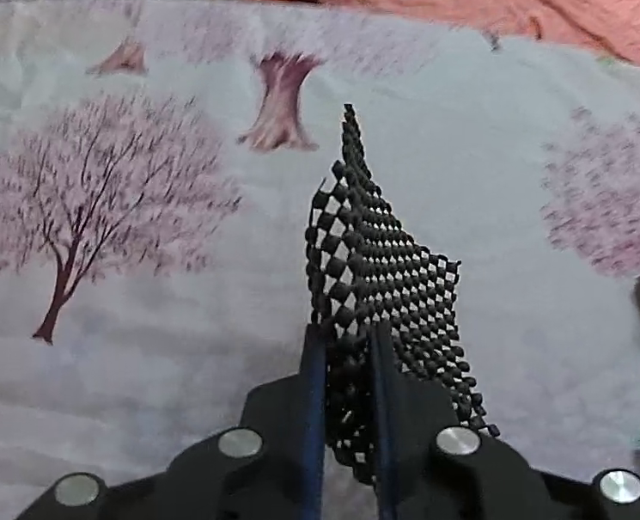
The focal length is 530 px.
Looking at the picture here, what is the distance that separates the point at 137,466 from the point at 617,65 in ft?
1.47

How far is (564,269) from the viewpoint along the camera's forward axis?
218 millimetres

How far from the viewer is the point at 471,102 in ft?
0.97

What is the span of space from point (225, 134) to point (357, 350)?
163 mm

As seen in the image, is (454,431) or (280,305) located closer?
(454,431)

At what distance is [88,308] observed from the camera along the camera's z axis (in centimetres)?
17.9

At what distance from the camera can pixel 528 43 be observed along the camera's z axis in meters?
0.37

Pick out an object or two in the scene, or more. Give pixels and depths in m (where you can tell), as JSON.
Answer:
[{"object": "black mesh scrap", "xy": [387, 256]}, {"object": "tree-print cloth", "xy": [9, 187], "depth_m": 0.211}]

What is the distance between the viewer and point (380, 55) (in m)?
0.32

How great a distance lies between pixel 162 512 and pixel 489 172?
0.23 meters

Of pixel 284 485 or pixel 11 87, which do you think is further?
pixel 11 87

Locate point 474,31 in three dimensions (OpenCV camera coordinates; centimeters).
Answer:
(11.9, -17.6, 36.9)

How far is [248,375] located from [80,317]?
0.07m

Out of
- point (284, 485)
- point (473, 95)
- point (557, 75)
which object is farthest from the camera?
point (557, 75)

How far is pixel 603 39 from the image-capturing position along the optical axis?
3.586ft

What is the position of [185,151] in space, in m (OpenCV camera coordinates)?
(-0.064, -0.050, 0.239)

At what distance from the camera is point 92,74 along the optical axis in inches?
10.81

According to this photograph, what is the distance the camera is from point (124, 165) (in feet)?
0.75
